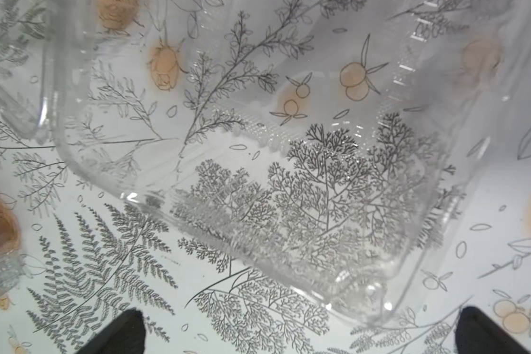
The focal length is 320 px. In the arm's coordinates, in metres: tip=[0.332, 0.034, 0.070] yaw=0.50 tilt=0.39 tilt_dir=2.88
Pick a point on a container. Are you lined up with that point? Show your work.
Container: pixel (303, 14)
Going straight down, the gripper lands at: (334, 232)
Error right in the picture ≈ -0.016 m
Error up in the picture ≈ 0.092 m
Picture right, in the arm's axes = (cos(yaw), sin(yaw)) = (cos(0.50), sin(0.50)) = (0.878, 0.479)
Picture up, in the arm's axes = (-sin(yaw), cos(yaw)) = (-0.479, 0.878)
Move = error right × picture right + error up × picture up = -0.016 × (0.878, 0.479) + 0.092 × (-0.479, 0.878) = (-0.058, 0.073) m
Target = tip + move = (0.332, 0.034) + (-0.058, 0.073) = (0.274, 0.107) m
Distance to move = √((-0.058)² + 0.073²) = 0.093 m
Lined up (within 0.02 m)? 0.093 ≥ 0.02, so no
